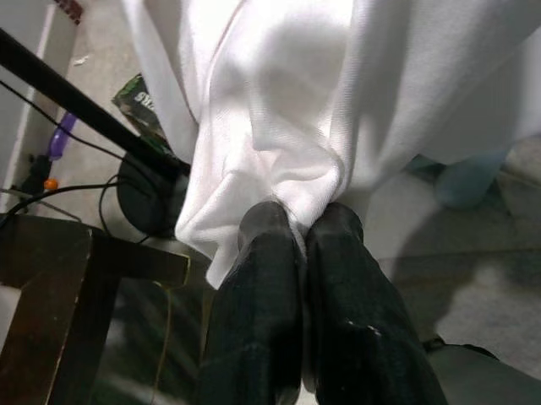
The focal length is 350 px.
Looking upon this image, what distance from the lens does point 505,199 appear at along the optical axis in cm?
62.4

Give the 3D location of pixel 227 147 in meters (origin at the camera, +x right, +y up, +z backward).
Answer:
(-0.015, 0.019, -0.110)

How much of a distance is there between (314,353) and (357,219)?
31mm

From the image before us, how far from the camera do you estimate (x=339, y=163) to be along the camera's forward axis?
8.3 cm

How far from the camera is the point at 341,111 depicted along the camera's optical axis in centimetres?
7.9

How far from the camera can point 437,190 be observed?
64.9 cm

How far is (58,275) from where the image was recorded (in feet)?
0.97

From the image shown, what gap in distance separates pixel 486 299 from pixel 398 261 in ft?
0.51

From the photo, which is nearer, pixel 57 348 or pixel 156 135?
pixel 57 348

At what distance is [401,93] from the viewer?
0.280 ft

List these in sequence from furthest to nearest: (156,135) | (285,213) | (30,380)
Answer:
1. (156,135)
2. (30,380)
3. (285,213)

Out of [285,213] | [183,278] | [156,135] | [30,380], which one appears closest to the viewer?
[285,213]

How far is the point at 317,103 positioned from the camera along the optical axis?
0.296 ft

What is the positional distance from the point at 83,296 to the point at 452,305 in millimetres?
577

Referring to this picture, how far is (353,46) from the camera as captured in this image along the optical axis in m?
0.07

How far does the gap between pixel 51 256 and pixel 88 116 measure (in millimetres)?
313

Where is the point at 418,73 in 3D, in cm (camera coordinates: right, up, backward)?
(3.5, 3.2, -8.2)

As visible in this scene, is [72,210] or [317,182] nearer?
[317,182]

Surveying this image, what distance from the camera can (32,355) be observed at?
28.1 cm

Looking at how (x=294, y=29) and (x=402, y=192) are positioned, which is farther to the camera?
(x=402, y=192)

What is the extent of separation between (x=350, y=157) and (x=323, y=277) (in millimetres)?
34

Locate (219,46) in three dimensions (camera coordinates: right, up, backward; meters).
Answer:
(-0.018, 0.052, -0.111)

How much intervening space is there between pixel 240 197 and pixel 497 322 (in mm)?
648
